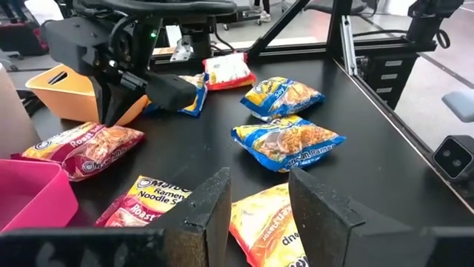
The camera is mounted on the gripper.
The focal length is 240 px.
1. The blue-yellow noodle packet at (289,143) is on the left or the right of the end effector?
right
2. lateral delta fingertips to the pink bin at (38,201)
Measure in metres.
0.226 metres to the left
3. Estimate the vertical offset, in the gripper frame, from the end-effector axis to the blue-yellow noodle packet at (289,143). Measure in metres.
0.072 metres down
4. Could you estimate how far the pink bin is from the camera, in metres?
0.255 metres
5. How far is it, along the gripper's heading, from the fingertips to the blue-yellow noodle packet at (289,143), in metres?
0.223 metres
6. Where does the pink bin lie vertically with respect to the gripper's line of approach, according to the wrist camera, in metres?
0.098 metres down
